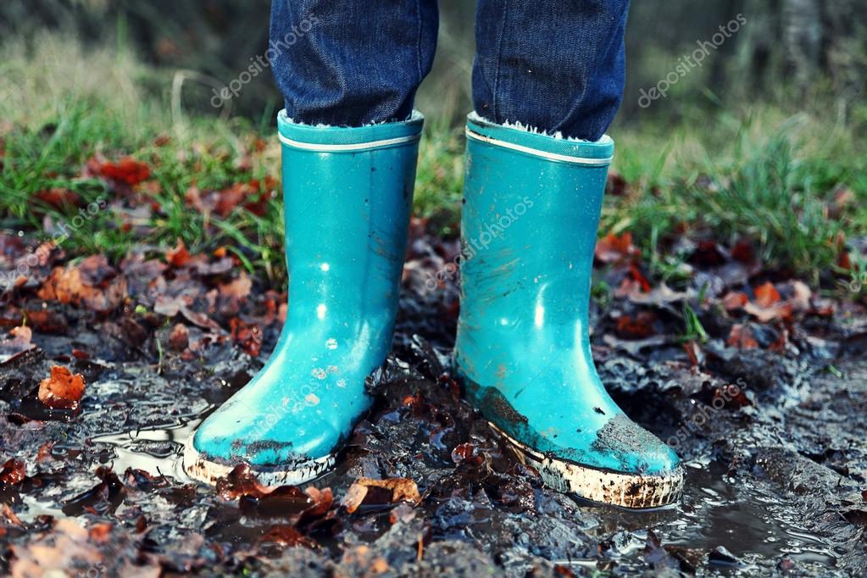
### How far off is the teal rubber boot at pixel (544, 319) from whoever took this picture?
75.7 cm or so.

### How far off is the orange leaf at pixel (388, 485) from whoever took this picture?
69.2 cm or so.

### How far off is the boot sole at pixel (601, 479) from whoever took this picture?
71.1 cm or so.

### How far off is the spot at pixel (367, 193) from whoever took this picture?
74.5 cm or so.

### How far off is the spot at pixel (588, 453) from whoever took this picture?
71.8 cm or so.

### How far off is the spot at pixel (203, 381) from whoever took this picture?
85.2 cm or so.

